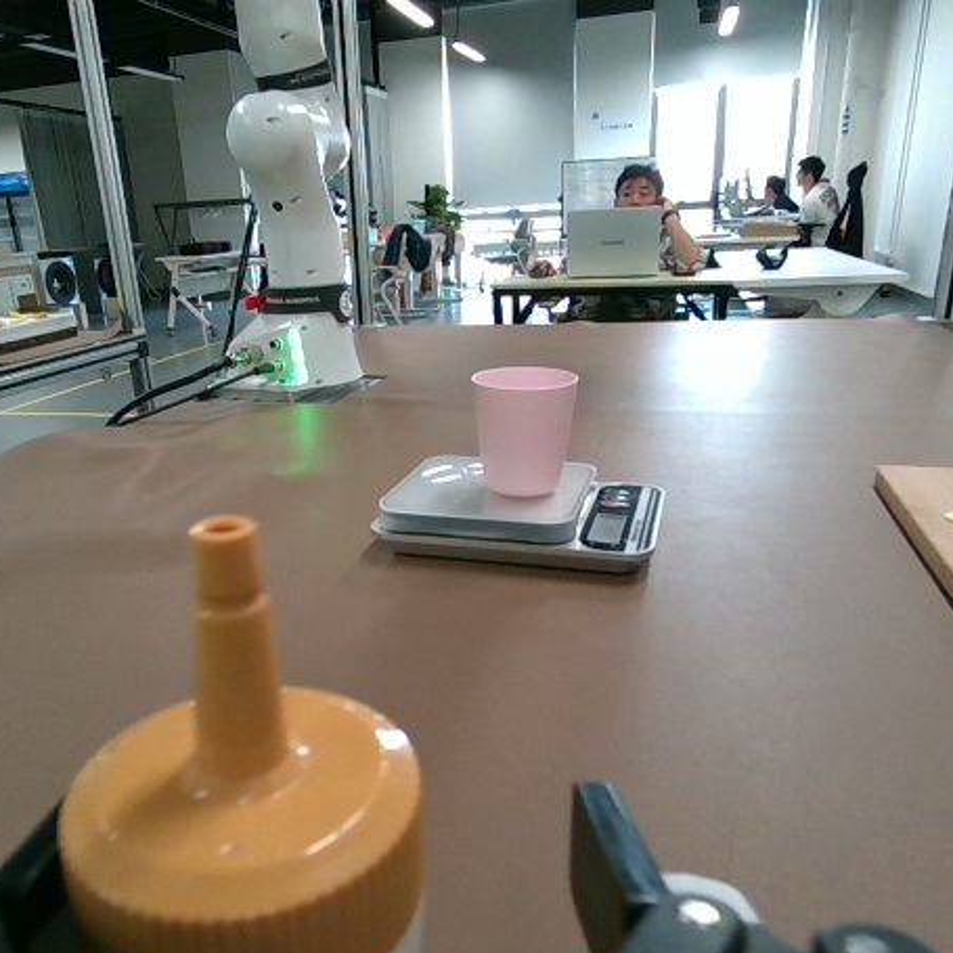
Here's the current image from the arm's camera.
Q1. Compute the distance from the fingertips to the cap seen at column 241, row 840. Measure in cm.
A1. The gap is 5.8 cm.

